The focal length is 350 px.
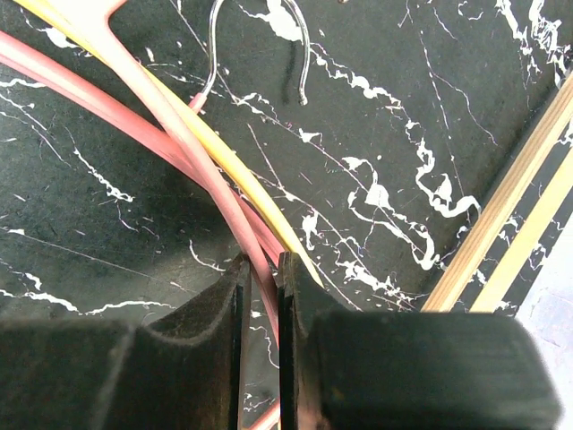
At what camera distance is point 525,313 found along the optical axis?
357 millimetres

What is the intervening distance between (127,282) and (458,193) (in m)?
0.218

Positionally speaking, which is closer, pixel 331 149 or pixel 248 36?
pixel 248 36

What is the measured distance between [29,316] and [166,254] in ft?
0.181

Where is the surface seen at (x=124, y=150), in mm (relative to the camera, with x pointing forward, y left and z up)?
(135, 63, 26)

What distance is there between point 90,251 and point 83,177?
30 millimetres

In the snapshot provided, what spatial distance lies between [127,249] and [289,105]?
0.096 m

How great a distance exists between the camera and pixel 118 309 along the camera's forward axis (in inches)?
5.95

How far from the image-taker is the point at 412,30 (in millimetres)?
187

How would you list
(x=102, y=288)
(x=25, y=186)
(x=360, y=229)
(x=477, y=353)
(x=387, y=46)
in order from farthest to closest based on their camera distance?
(x=360, y=229)
(x=387, y=46)
(x=102, y=288)
(x=25, y=186)
(x=477, y=353)

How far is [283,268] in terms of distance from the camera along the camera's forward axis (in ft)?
0.393

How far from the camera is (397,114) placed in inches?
7.83

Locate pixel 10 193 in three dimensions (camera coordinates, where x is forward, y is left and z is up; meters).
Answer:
(0.121, 0.096, 0.008)

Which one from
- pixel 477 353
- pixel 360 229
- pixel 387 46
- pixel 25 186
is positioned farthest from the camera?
pixel 360 229

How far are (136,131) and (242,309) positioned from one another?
73 mm

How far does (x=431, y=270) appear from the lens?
257 millimetres

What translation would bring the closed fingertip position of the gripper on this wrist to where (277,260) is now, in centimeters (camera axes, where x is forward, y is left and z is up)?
(1.5, -0.3, -0.3)

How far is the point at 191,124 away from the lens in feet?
0.392

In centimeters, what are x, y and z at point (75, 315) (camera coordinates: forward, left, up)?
(14.3, 8.7, -4.0)

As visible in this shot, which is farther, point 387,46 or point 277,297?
point 387,46

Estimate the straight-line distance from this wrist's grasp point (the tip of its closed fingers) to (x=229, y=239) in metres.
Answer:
0.028

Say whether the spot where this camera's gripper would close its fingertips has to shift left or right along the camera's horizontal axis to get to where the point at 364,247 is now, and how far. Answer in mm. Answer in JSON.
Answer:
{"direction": "right", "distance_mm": 56}

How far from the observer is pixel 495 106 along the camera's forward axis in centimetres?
24.1

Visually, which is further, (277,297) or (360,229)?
(360,229)

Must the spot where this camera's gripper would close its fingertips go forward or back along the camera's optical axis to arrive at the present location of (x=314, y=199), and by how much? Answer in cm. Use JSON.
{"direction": "forward", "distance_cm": 3.7}

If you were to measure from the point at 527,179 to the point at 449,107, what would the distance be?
0.304 ft

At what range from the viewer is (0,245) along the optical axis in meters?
0.124
